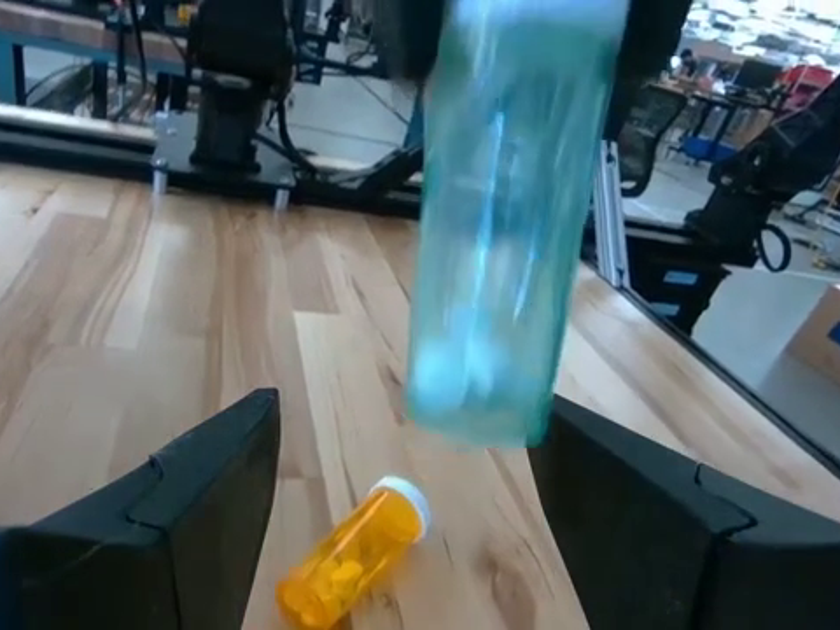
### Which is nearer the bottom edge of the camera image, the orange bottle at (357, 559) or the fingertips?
The orange bottle at (357, 559).

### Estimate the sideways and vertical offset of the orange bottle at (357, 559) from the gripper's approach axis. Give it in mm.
Left 12 millimeters and down 96 millimeters.

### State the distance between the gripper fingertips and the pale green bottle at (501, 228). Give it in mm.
About 44 millimeters.

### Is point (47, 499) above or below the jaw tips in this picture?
Below.

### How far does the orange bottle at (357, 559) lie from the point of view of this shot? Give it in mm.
About 205 millimeters.

